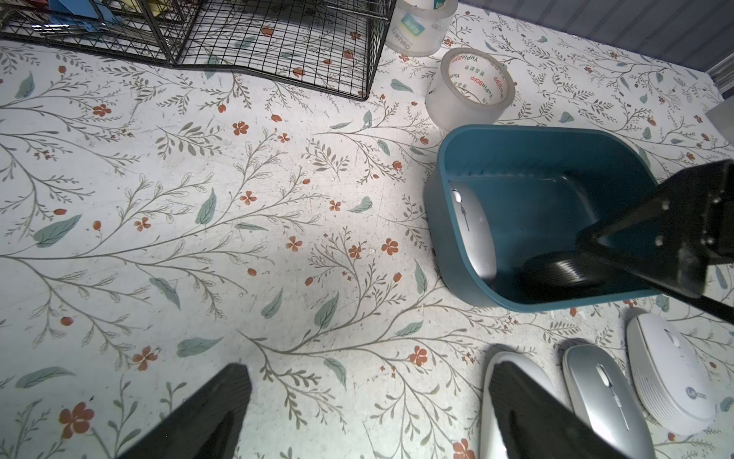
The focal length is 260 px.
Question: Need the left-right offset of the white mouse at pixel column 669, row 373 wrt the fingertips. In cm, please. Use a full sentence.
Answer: The left/right gap between the gripper fingers and the white mouse at pixel column 669, row 373 measures 27.9 centimeters to the right.

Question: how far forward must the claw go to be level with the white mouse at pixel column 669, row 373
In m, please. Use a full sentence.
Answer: The approach depth from the fingertips to the white mouse at pixel column 669, row 373 is about 0.092 meters.

